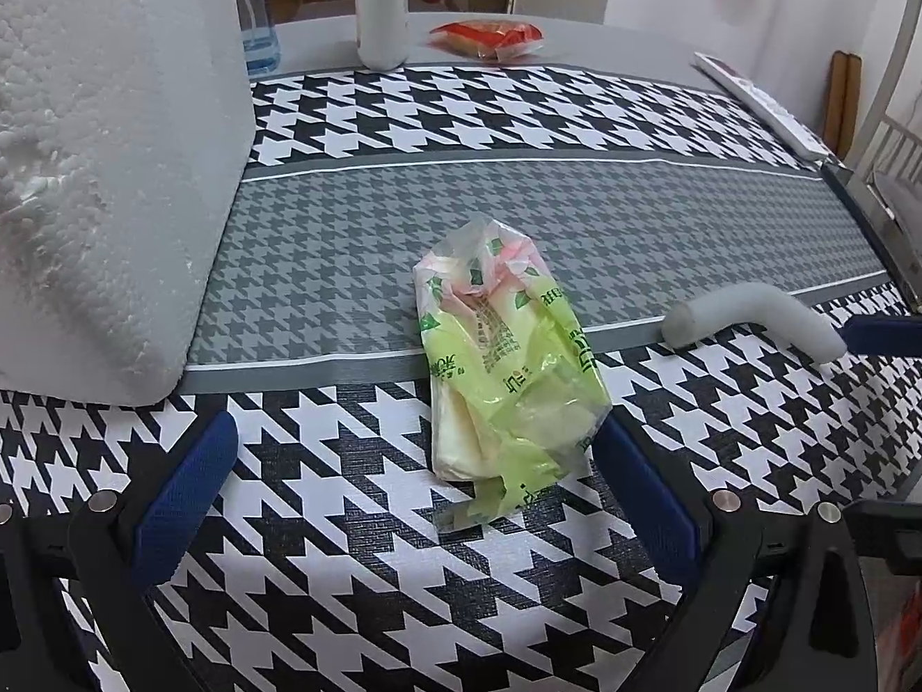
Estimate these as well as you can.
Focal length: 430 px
What would you say the width of the green tissue pack at (501, 357) is?
A. 6.8 cm
B. 1.7 cm
C. 2.7 cm
D. 4.3 cm
Answer:
D.
Give me the depth of the green tissue pack at (501, 357).
A. 10.6 cm
B. 38.1 cm
C. 5.6 cm
D. 20.1 cm
Answer:
A.
Can you tell how far the table at (341, 601) is from the camera?
A. 8.9 cm
B. 16.8 cm
Answer:
A.
